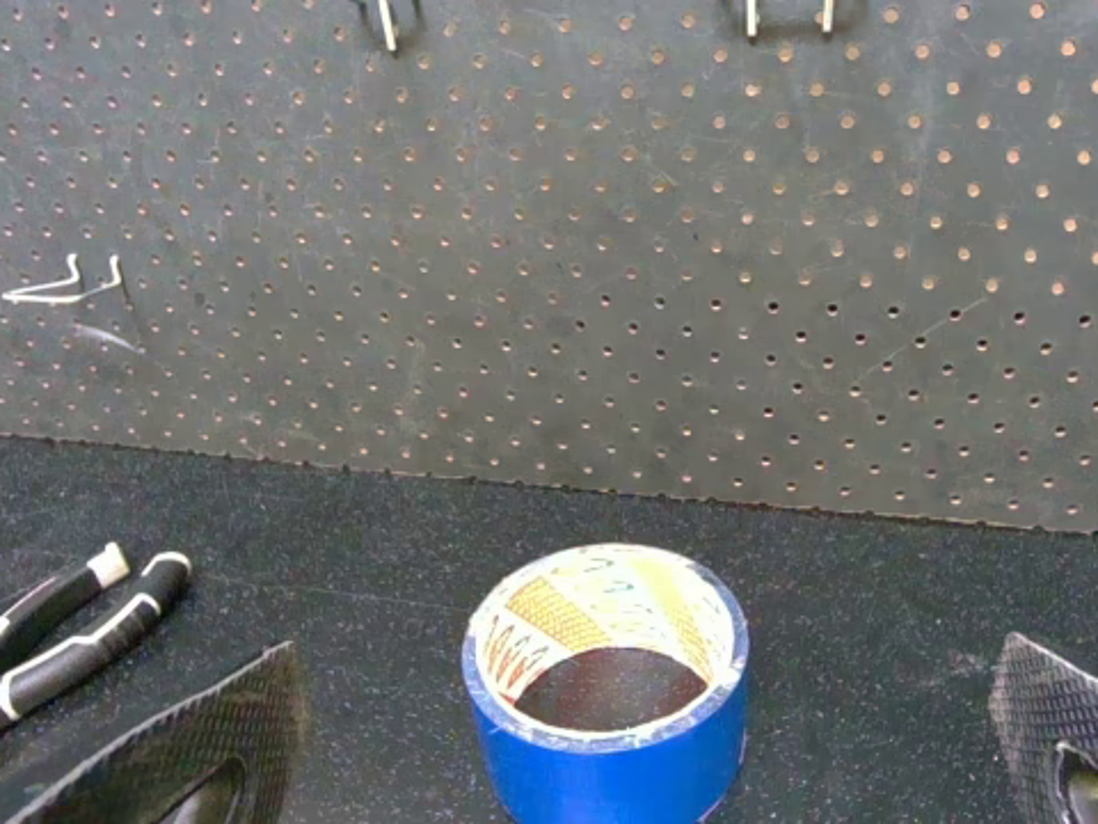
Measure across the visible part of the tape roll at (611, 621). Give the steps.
Real size ≈ 8.7 cm
Edge pixels: (467, 684), (746, 684)
Apparent size = 746 − 467 = 279 px
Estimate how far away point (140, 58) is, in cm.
35.1
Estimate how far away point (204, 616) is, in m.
0.328
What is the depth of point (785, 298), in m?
0.335
